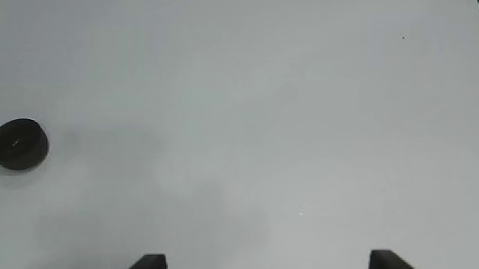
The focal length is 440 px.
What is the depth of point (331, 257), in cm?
35.4
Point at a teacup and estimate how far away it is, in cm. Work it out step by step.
Location: (17, 143)
Endpoints: (6, 122), (30, 169)
Size in pixels = √((30 − 6)² + (169 − 122)²) = 53 px
Actual size ≈ 4.8 cm
Depth = focal length × actual size / size in pixels = 440 × 4.8 / 53 = 39.8 cm
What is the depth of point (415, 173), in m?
0.397
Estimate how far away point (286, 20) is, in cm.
51.2
